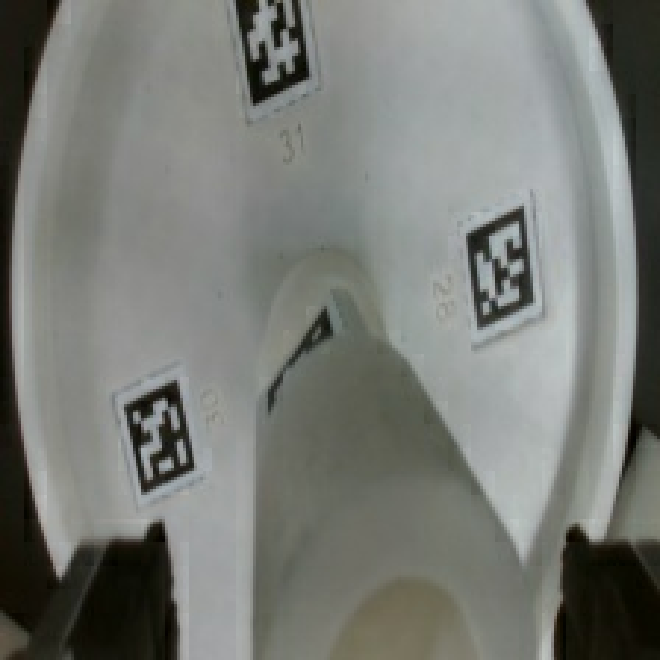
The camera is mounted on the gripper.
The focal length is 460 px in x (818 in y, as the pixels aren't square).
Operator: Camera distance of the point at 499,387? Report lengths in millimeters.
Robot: 168
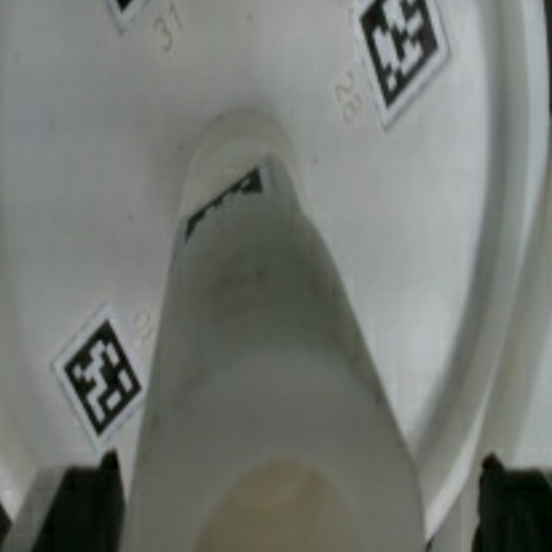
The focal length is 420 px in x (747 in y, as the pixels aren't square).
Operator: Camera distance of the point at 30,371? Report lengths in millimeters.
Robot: 154
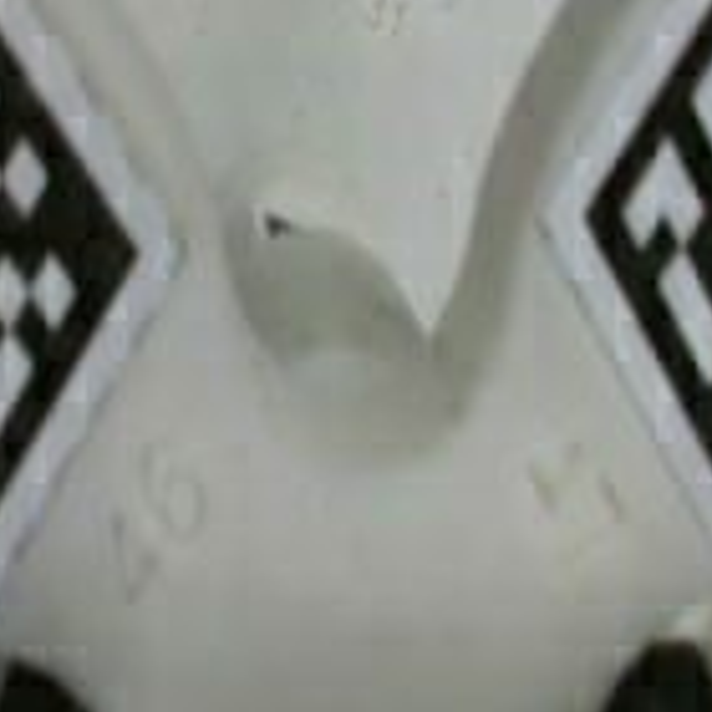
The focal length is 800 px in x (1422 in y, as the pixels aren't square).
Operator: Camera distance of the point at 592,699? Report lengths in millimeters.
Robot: 67
